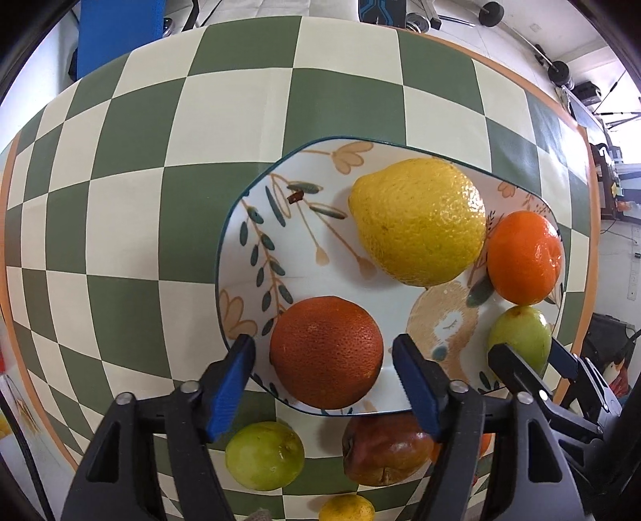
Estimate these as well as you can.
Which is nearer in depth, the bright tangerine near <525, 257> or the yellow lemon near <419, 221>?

the yellow lemon

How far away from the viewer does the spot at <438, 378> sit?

7.9 cm

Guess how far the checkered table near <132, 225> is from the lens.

12.5 cm

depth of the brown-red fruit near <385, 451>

11.9 cm

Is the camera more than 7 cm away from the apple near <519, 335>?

yes

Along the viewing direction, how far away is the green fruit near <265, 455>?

12.3 cm

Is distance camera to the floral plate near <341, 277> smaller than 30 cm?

yes

